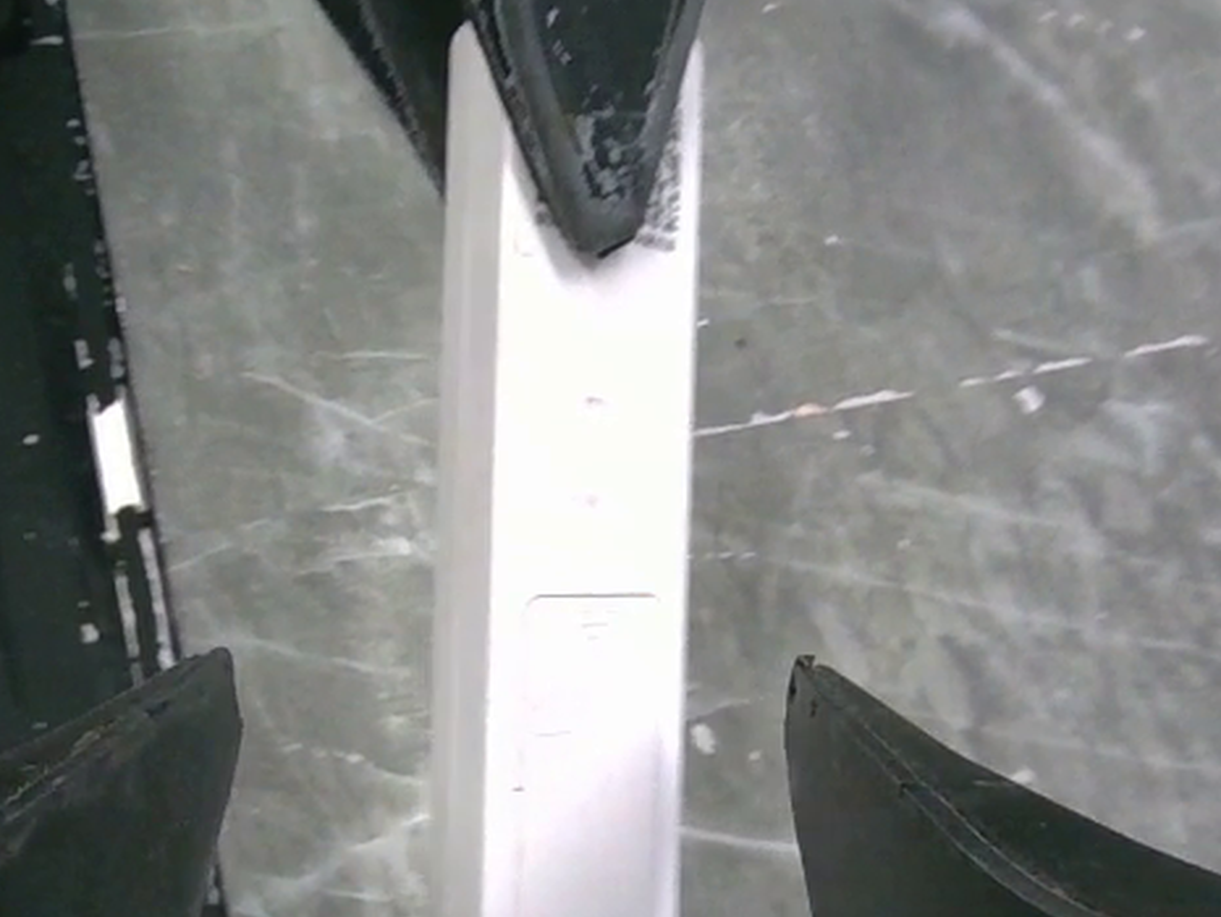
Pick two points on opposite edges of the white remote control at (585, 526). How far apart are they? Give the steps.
Physical span ≈ 3.8 cm
Edges: (439, 522), (688, 529)
Span in pixels = √((688 − 439)² + (529 − 522)²) = 249 px
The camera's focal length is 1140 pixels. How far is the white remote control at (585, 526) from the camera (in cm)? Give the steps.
Depth = focal length × physical span ÷ span in pixels = 1140 × 3.8 ÷ 249 = 17.4 cm
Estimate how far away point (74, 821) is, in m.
0.10
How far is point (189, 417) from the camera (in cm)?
30.9
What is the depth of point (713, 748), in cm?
31.6
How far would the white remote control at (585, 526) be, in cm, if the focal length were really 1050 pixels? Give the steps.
Depth = focal length × physical span ÷ span in pixels = 1050 × 3.8 ÷ 249 = 16.0 cm
